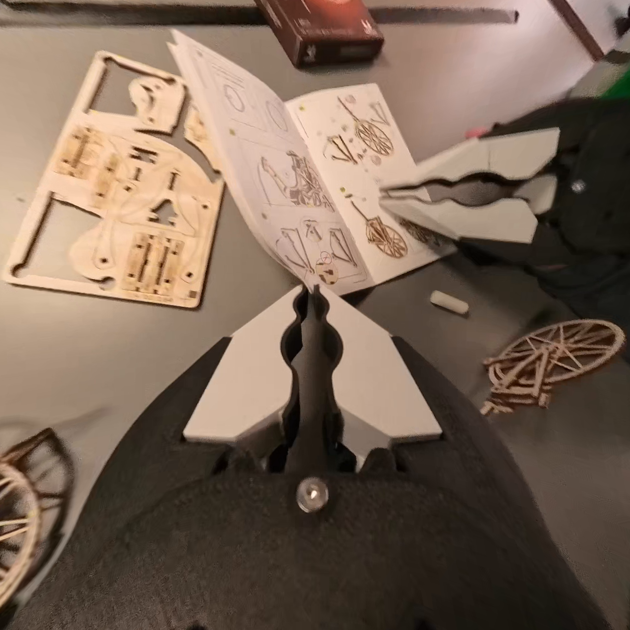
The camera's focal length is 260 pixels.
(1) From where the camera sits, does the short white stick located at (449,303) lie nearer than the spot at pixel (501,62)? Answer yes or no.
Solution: Yes.
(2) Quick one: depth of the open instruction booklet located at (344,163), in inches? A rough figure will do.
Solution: 8 in, roughly.
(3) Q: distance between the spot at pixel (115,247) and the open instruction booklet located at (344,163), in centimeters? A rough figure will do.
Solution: Approximately 17 cm.
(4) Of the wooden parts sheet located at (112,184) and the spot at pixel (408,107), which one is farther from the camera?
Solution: The spot at pixel (408,107) is further.
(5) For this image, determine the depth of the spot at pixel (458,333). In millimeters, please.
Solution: I'd estimate 203 mm.
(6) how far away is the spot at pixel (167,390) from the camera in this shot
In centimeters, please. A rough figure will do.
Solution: Close to 8 cm.
